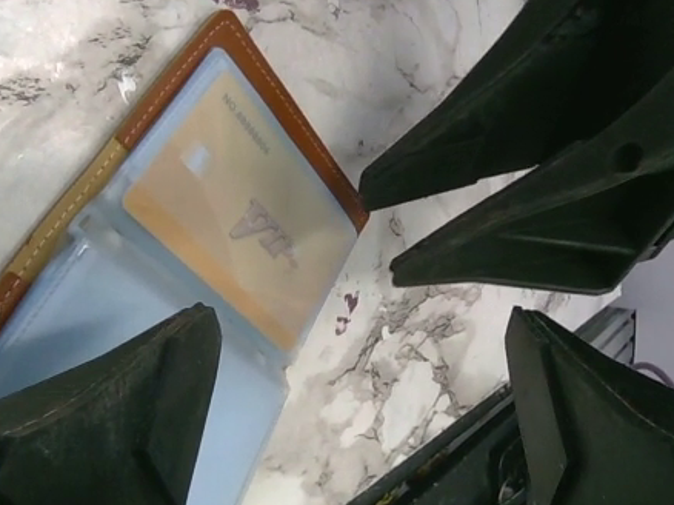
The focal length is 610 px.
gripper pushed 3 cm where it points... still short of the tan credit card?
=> Yep
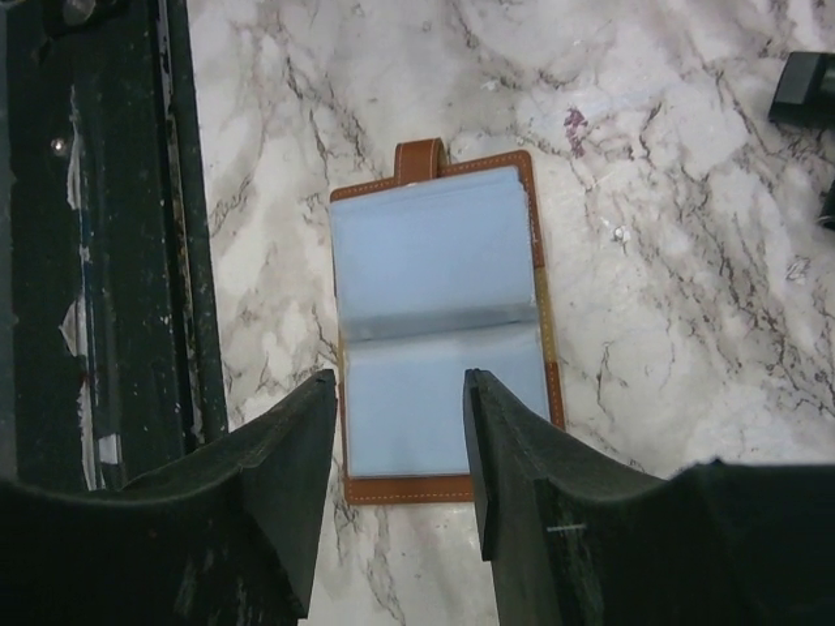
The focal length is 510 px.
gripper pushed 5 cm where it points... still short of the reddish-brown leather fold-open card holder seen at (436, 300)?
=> Yep
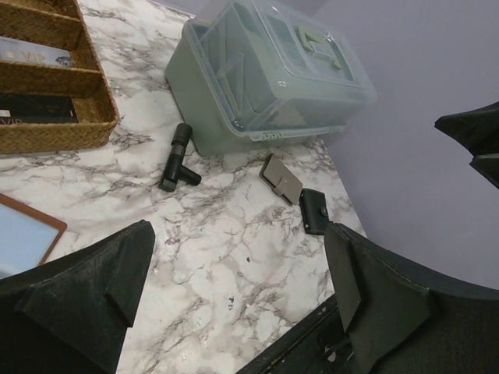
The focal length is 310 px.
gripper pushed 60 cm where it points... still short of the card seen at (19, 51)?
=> Nope
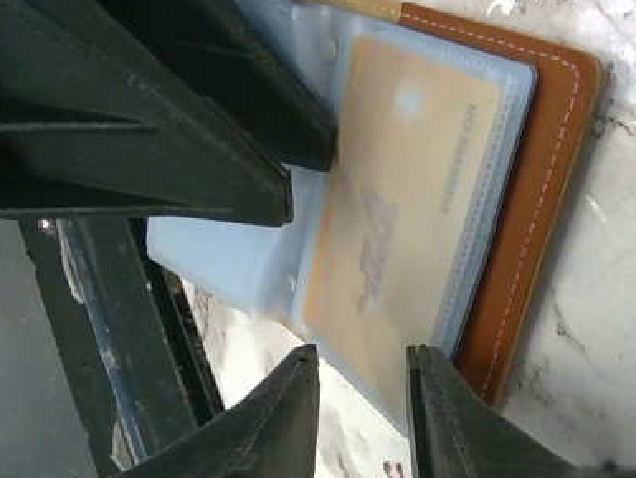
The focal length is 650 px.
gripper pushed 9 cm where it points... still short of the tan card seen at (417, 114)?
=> Nope
